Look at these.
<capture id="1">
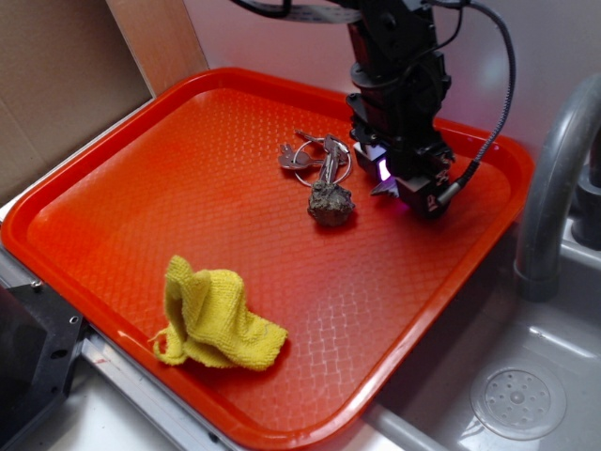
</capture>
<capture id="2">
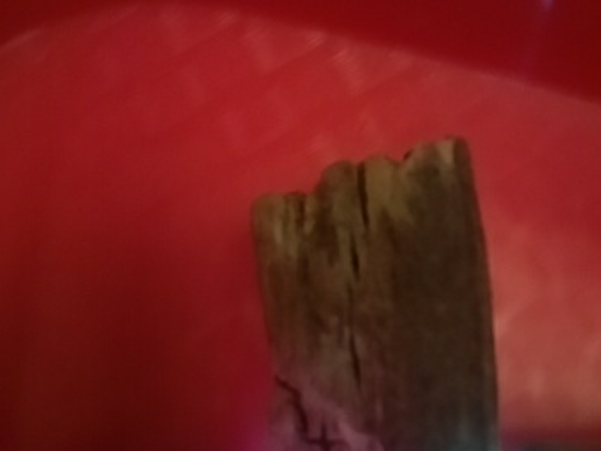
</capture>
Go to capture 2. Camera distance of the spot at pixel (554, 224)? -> About 2.9 inches.
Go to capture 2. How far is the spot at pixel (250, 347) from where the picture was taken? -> About 2.9 inches.
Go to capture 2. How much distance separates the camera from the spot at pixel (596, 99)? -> About 3.0 inches.
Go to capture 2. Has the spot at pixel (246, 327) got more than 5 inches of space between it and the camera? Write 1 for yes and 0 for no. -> 0
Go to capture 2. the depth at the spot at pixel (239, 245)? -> About 3.0 inches.
